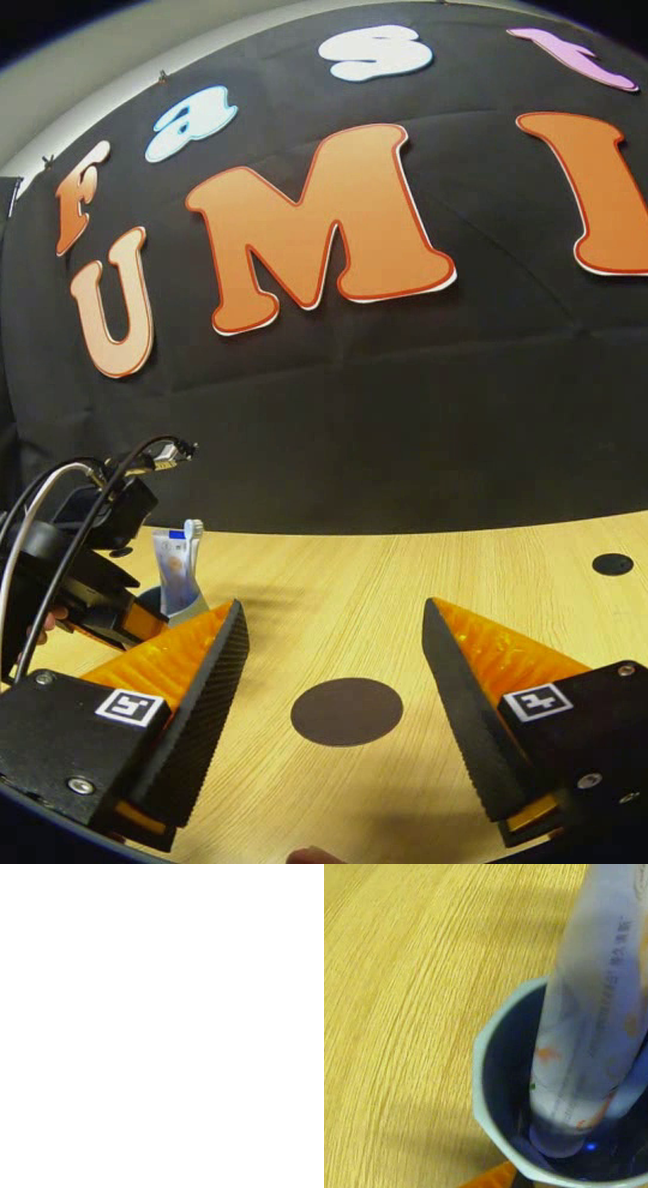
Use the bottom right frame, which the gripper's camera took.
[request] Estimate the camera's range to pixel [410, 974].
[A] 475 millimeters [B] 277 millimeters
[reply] [B] 277 millimeters
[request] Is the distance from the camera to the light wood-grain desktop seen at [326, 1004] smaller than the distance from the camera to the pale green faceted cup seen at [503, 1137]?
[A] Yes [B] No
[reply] [B] No
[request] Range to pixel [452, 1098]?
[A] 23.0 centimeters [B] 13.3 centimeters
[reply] [A] 23.0 centimeters
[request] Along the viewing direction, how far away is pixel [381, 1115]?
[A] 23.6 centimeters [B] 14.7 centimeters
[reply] [A] 23.6 centimeters
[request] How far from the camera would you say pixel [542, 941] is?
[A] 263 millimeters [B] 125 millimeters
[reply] [A] 263 millimeters
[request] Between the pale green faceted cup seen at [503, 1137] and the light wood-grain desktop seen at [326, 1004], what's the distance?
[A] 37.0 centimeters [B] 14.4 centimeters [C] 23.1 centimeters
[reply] [C] 23.1 centimeters
